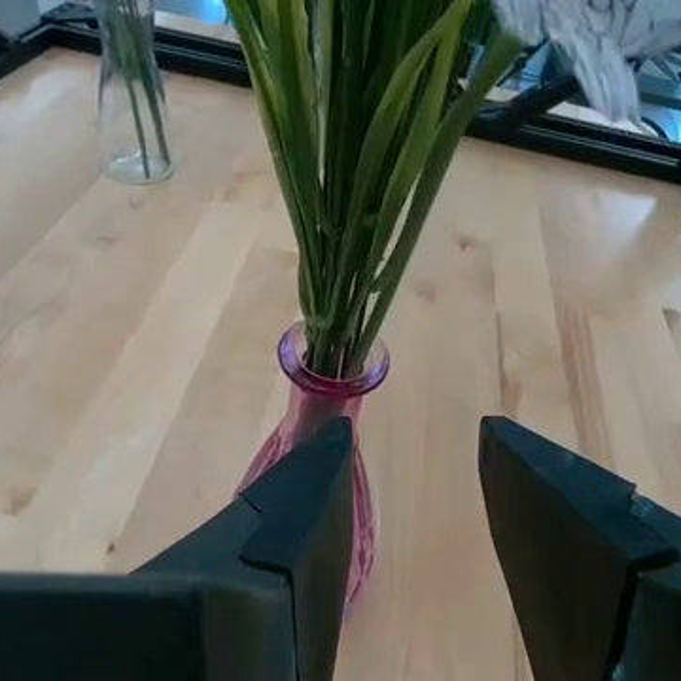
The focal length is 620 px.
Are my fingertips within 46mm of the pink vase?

No.

